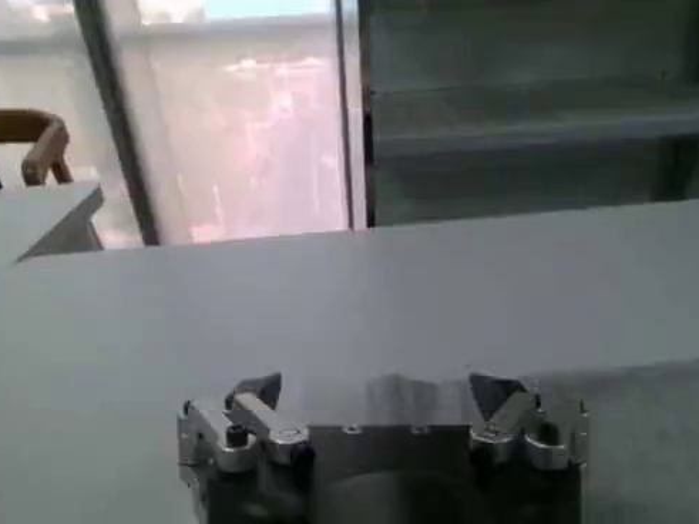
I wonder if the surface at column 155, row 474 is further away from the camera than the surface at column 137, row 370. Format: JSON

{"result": false}

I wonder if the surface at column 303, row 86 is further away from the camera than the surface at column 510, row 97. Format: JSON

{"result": true}

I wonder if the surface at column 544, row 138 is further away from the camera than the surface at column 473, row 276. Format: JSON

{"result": true}

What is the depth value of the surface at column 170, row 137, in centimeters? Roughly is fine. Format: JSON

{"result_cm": 148}

